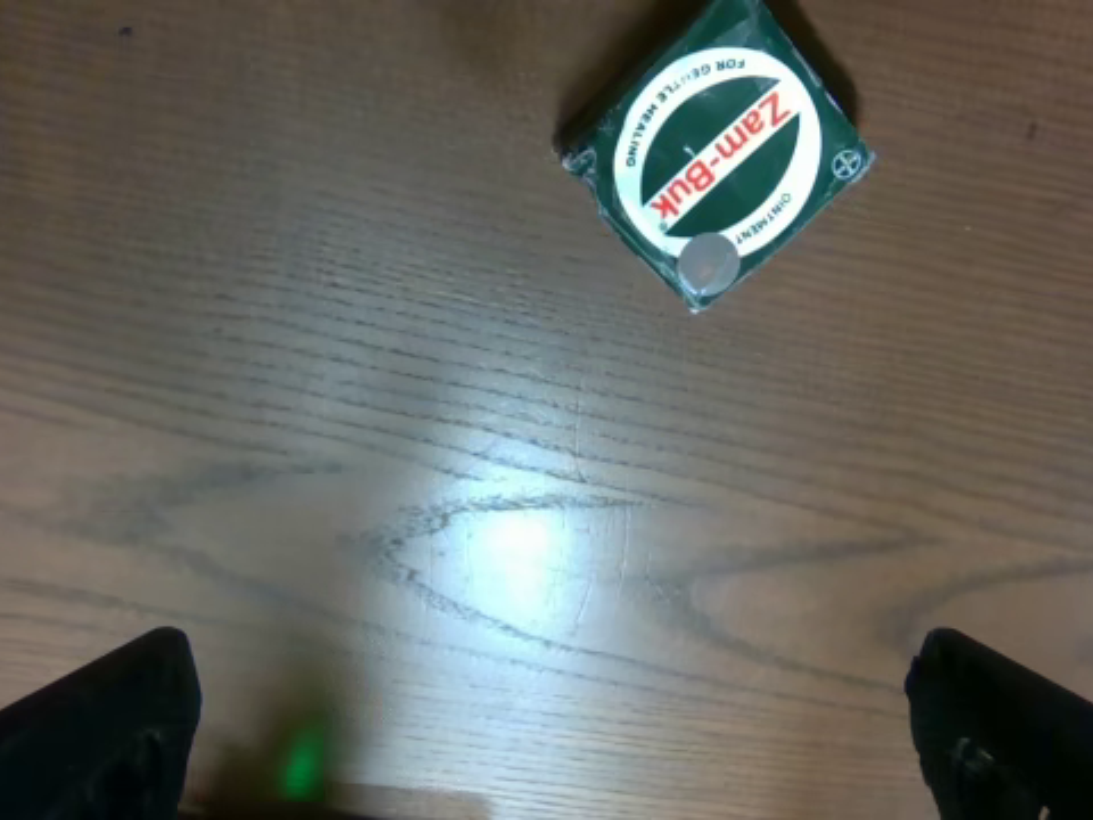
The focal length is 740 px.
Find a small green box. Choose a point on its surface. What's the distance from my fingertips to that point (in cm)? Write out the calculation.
Where the fingertips would meet: at (540, 673), depth: about 9.5 cm
Small green box: at (716, 158), depth: about 19.7 cm
Forward = object depth - fingertip depth = 19.7 - 9.5 = 10.2 cm
Right of the fingertips: about 4.6 cm
Down from the fingertips: about -10.1 cm
Total distance = sqrt(forward^2 + right^2 + down^2) = sqrt(10.2^2 + 4.6^2 + (-10.1)^2) = 15.1 cm
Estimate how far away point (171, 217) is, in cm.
22.3
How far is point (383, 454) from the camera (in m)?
0.260
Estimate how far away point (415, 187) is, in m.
0.222
